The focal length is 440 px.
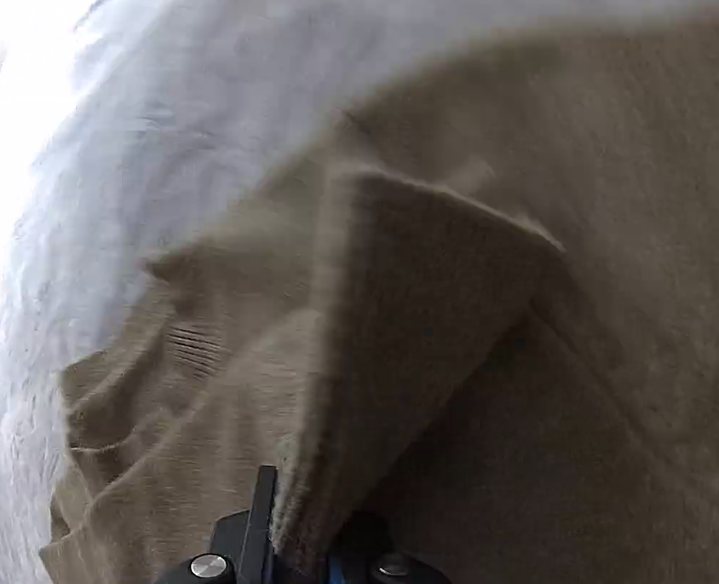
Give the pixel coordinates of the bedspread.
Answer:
(135, 115)

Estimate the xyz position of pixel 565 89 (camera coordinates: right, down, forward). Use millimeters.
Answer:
(69, -69, 124)

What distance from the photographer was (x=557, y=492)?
10.5cm

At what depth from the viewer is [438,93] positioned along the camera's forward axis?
0.152 metres

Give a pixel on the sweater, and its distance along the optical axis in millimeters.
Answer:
[668,310], 98 millimeters

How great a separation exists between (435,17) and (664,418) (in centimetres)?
16.3

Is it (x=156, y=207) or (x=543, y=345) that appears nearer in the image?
(x=543, y=345)

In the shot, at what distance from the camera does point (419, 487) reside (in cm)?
12.5

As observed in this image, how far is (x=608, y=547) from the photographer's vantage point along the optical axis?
9.3 cm

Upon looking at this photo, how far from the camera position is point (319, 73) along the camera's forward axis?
0.188 m

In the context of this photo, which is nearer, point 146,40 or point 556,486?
point 556,486

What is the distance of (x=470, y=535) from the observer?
0.377 feet

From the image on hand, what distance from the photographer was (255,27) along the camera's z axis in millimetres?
216

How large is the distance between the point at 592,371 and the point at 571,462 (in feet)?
0.083

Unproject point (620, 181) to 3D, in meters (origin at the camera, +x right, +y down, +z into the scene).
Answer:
(0.076, -0.035, 0.112)

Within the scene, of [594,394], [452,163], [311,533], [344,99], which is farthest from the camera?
[344,99]

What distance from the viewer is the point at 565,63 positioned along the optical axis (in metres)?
0.125

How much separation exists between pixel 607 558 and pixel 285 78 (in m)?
0.229

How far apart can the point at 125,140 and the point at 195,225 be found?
0.452 ft
